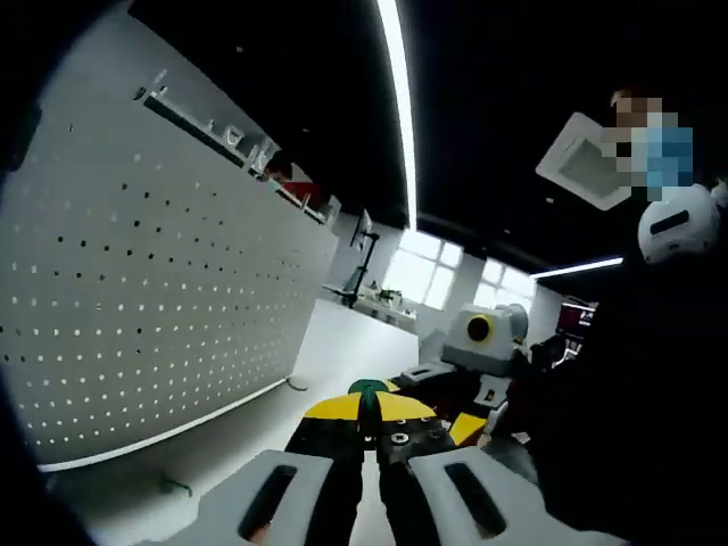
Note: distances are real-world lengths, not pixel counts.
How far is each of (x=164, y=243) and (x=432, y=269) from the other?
17.620 feet

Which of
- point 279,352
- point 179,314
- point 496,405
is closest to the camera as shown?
point 496,405

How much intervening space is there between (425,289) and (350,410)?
528.9 cm

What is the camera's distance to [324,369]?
27.69 inches

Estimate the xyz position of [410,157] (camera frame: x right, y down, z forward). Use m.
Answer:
(0.524, -1.459, 2.572)

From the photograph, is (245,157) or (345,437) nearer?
(345,437)

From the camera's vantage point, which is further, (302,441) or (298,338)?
(298,338)

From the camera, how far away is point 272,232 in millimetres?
326

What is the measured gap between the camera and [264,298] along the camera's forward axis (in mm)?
363

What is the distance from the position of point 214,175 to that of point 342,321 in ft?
4.402

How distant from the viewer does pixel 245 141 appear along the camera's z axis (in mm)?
2163

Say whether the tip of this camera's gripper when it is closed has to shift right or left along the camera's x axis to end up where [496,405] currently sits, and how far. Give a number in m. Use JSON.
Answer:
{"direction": "right", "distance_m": 0.115}

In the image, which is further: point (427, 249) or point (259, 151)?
point (427, 249)

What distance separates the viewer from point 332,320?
1412mm

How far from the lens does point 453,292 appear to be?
504.5 centimetres

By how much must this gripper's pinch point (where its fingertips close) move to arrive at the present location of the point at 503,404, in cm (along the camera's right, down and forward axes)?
(12.6, 6.1, 4.5)

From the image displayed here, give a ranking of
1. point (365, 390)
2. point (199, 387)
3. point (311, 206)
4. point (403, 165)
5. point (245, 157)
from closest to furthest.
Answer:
point (365, 390) < point (199, 387) < point (245, 157) < point (403, 165) < point (311, 206)

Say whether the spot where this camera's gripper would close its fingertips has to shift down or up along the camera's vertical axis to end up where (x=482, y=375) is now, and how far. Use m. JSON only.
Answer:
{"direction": "down", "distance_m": 0.042}

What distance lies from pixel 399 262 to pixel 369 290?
1.741m

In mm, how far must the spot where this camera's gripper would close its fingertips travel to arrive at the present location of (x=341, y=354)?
810

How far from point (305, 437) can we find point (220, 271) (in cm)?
25.2

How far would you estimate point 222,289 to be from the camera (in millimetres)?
266

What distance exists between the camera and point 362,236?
2262mm

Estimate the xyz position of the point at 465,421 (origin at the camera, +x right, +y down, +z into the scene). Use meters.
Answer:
(0.079, 0.112, 0.156)

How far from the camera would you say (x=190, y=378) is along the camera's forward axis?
24.0cm

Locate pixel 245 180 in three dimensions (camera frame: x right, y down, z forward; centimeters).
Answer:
(-14.1, -11.6, 23.8)

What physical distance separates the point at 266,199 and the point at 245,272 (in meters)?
0.102
